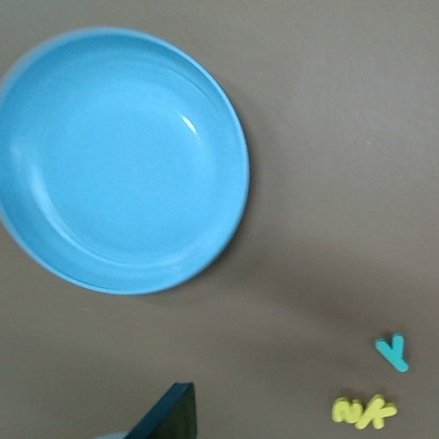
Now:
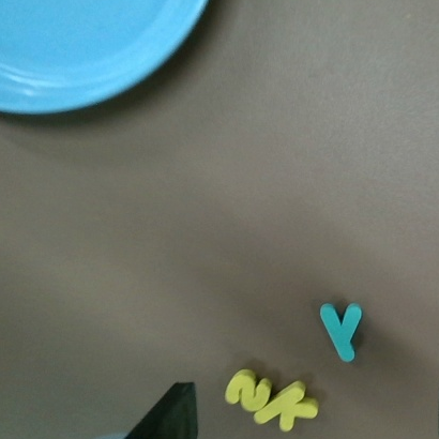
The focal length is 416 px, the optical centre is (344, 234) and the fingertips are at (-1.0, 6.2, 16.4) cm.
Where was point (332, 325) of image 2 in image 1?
[386, 352]
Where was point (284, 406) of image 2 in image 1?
[373, 413]
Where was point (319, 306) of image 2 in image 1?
[374, 342]
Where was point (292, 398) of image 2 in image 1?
[377, 406]
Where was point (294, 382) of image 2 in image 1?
[375, 396]
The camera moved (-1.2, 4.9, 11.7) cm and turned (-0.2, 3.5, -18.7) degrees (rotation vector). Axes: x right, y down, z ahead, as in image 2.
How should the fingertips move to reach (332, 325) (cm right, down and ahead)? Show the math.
Match in image 1: (386, 352)
Lens distortion: small
Without the rotation = (386, 352) rotated by (0.2, -3.5, 18.7) degrees = (321, 353)
Disparity in y = 353 - 325 = 28 px
Pixels from centre = 353 - 234 = 119 px
Depth = (focal length · move down - pixels from centre · move ahead) / disparity = (416 · 4.9 - 119 · 11.7) / 28 = (2038.4 - 1392.3) / 28 = 646.1 / 28 = 23.1 cm
Right of the camera = (x - centre x) · depth / focal length = (332 - 344) · 23.1 / 416 = -0.7 cm
Down from the camera = (y - centre y) · depth / focal length = (325 - 234) · 23.1 / 416 = 5.1 cm
From the fingertips = (right, down, depth) - fingertips = (-0.7, 5.1, 23.1) - (-1.0, 6.2, 16.4) = (0.3, -1.1, 6.7) cm
Between the fingers? no
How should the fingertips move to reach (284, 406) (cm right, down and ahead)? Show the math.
Match in image 1: (373, 413)
Lens distortion: small
Without the rotation = (373, 413) rotated by (0.2, -3.5, 18.7) degrees = (289, 407)
Disparity in x = 289 - 284 = 5 px, too small to triangulate
Depth ≈ 24.2 cm
Right of the camera = (x - centre x) · depth / focal length = (284 - 344) · 24.2 / 416 = -3.5 cm
Down from the camera = (y - centre y) · depth / focal length = (406 - 234) · 24.2 / 416 = 10.0 cm
From the fingertips = (right, down, depth) - fingertips = (-3.5, 10.0, 24.2) - (-1.0, 6.2, 16.4) = (-2.5, 3.8, 7.8) cm
Between the fingers? no
